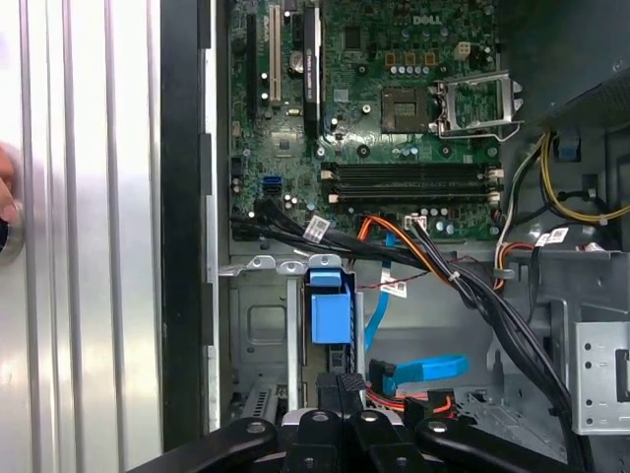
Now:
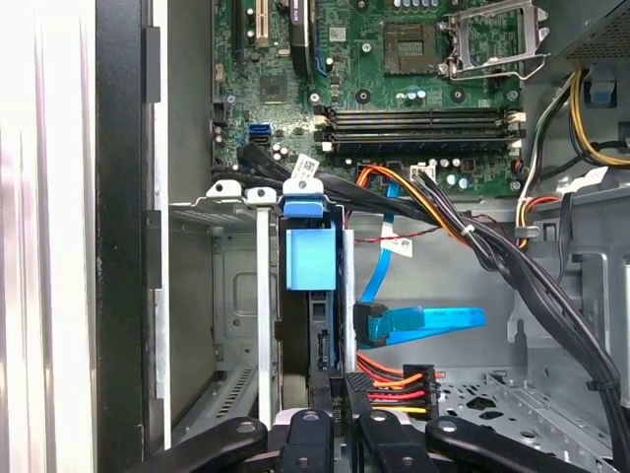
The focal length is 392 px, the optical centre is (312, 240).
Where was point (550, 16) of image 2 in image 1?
[524, 89]
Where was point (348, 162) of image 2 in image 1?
[351, 210]
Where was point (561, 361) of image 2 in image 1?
[532, 384]
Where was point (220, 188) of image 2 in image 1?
[257, 262]
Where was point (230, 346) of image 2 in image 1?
[245, 370]
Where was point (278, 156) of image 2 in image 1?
[289, 205]
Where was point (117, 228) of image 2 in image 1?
[179, 299]
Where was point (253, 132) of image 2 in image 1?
[266, 183]
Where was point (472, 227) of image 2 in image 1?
[457, 273]
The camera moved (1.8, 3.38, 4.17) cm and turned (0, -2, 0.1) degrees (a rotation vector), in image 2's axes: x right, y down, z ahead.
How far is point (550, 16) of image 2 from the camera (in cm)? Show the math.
In image 1: (524, 89)
Lens distortion: small
With the camera's turn undone = (524, 89) rotated by (0, 2, -0.1) degrees = (542, 86)
Parallax in y = 86 - 16 = 70 px
Pixels from centre = 86 - 240 = -154 px
Depth = (focal length · move down - pixels from centre · move ahead) / parallax = (392 · 3.38 - (-154) · 4.17) / 70 = (1324.96 - (-642.18)) / 70 = 1967.14 / 70 = 28.1 cm
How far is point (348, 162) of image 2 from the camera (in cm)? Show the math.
In image 1: (351, 210)
Lens distortion: small
With the camera's turn undone = (351, 210) rotated by (0, 2, -0.1) degrees = (365, 210)
Parallax in y = 210 - 162 = 48 px
Pixels from centre = 210 - 240 = -30 px
Depth = (focal length · move down - pixels from centre · move ahead) / parallax = (392 · 3.38 - (-30) · 4.17) / 48 = (1324.96 - (-125.1)) / 48 = 1450.06 / 48 = 30.2 cm
